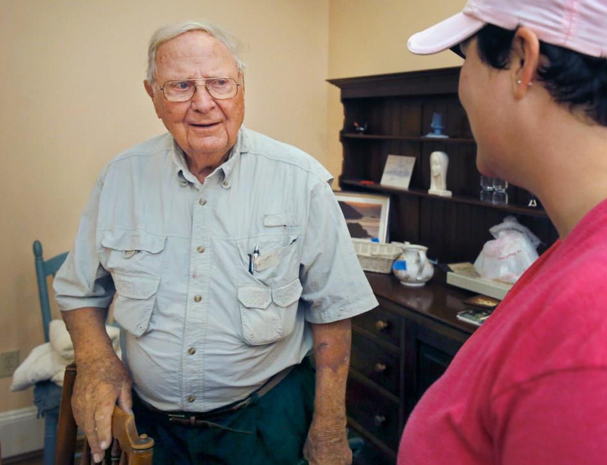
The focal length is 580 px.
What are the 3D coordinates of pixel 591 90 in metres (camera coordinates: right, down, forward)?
(0.30, -0.15, 0.60)

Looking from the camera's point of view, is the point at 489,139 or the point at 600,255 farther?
the point at 489,139

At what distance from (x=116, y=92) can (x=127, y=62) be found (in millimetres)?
159

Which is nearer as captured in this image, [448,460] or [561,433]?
[561,433]

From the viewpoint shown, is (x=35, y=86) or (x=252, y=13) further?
(x=252, y=13)

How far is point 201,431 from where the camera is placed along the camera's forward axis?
1.47 meters

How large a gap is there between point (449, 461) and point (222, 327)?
2.88 feet

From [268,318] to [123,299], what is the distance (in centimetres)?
38

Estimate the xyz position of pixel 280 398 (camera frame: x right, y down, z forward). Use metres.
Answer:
(-0.06, 0.44, 1.51)

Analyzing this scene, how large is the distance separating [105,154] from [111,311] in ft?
2.55

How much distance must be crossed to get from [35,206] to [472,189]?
79.7 inches

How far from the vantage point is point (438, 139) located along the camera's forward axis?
2440 mm

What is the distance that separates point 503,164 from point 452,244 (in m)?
1.99

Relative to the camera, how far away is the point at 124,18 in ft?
9.30

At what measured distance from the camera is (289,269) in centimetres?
149

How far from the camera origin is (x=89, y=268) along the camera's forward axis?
1.58 metres

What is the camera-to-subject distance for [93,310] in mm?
1604

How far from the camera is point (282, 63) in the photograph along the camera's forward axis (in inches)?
130

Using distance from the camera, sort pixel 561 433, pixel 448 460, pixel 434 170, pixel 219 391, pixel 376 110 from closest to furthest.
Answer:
1. pixel 561 433
2. pixel 448 460
3. pixel 219 391
4. pixel 434 170
5. pixel 376 110

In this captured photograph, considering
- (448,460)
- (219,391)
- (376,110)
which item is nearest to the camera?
(448,460)

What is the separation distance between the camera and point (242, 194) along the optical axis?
1509 mm

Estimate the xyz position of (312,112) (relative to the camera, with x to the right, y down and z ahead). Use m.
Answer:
(0.05, -0.72, 3.47)

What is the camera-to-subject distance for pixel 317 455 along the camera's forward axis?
1.48m
